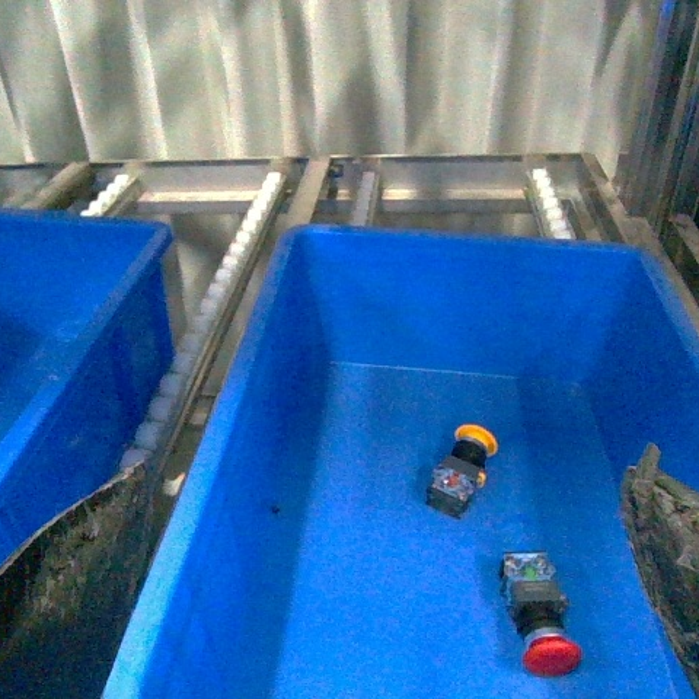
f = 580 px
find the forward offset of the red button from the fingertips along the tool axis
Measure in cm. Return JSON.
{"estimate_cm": 15.4}
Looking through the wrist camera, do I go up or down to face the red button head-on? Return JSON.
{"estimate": "down"}
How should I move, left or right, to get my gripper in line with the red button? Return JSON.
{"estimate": "right"}
